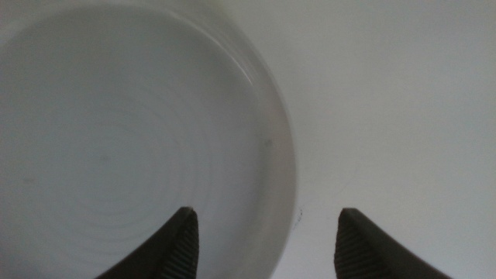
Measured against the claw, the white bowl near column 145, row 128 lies left.
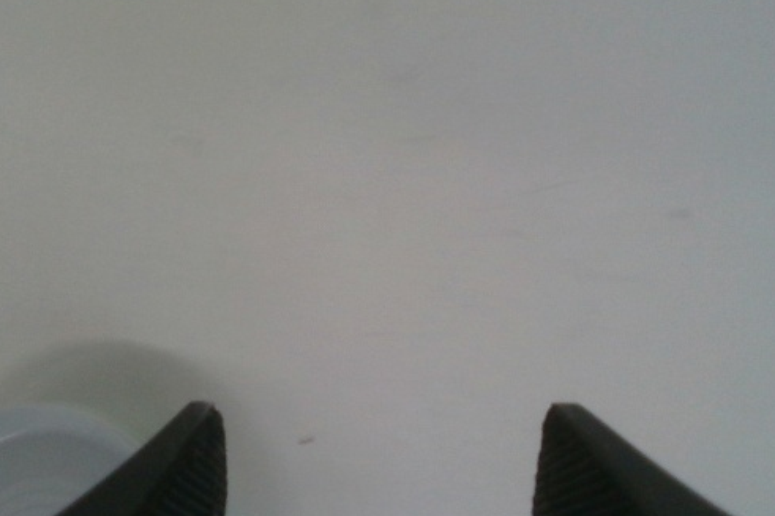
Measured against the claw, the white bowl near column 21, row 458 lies left.
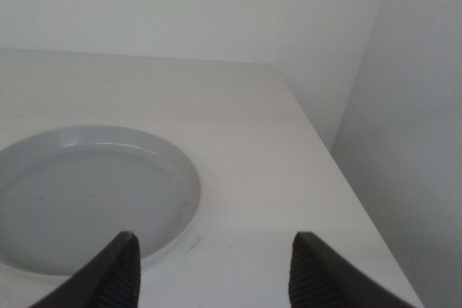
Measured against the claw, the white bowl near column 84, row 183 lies left.
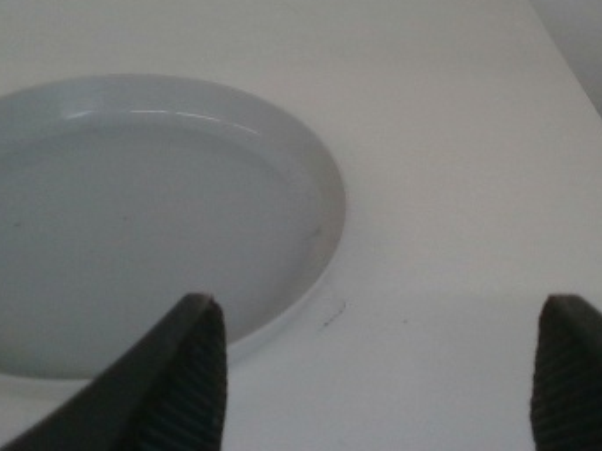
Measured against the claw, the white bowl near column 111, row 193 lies left.
